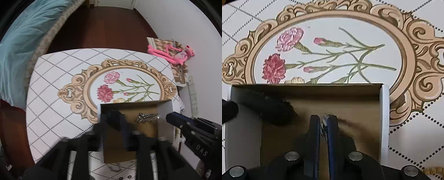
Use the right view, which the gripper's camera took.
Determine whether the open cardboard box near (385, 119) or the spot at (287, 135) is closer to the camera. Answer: The open cardboard box near (385, 119) is the nearer one.
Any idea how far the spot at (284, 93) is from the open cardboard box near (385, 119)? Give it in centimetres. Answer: 13.6 centimetres or so.
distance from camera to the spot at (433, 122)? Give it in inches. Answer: It's roughly 7.8 inches from the lens.
